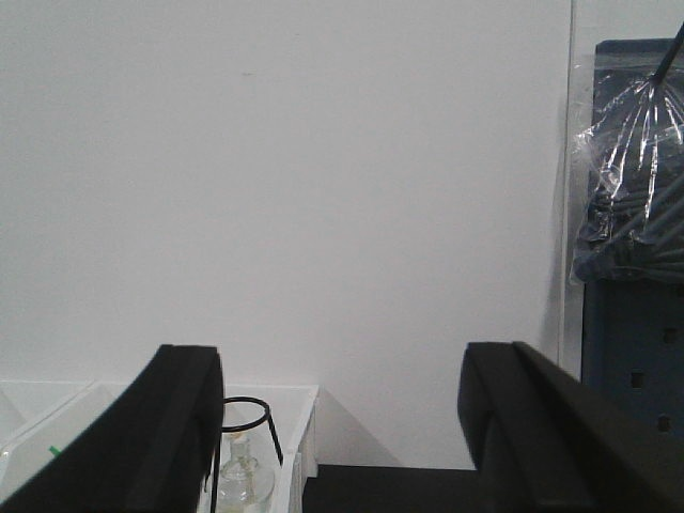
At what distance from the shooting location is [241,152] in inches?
27.31

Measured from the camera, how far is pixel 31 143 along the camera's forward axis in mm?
717

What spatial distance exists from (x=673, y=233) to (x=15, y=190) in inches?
32.16

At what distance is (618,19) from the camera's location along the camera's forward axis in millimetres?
625

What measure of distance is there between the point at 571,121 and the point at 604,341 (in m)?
0.271

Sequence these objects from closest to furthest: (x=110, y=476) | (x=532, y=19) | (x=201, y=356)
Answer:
1. (x=110, y=476)
2. (x=201, y=356)
3. (x=532, y=19)

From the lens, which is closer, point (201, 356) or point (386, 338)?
point (201, 356)

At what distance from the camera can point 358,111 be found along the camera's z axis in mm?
673

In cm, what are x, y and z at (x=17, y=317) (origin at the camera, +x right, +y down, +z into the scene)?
(-45.3, 10.7, 75.2)

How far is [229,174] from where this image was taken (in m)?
0.699

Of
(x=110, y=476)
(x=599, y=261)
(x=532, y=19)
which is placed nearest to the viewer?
(x=110, y=476)

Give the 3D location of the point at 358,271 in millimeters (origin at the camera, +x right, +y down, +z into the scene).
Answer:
(26, 40, 699)

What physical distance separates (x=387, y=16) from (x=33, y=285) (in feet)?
1.966

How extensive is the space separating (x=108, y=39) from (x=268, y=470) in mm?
578

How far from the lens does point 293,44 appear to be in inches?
26.38

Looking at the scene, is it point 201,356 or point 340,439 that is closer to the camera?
point 201,356

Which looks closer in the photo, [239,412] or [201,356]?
[201,356]

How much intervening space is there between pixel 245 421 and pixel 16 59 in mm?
560

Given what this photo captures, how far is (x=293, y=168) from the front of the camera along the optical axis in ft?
2.263

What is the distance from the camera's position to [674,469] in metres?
0.070

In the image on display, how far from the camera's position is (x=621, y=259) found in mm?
565

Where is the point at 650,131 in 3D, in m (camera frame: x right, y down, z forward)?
(0.346, -0.123, 0.590)

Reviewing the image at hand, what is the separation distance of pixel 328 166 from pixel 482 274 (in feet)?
0.800
